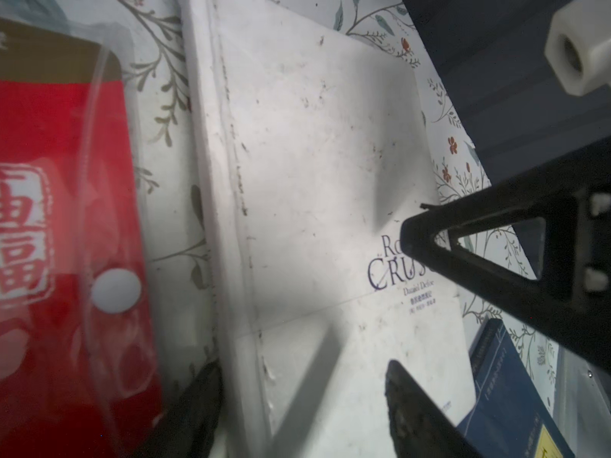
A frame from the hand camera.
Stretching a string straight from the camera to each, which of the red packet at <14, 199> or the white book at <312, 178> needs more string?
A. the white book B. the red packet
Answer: A
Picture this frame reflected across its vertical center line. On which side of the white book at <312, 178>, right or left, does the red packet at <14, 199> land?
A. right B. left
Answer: A
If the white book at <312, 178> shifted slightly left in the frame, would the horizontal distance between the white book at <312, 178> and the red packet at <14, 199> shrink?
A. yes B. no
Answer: A
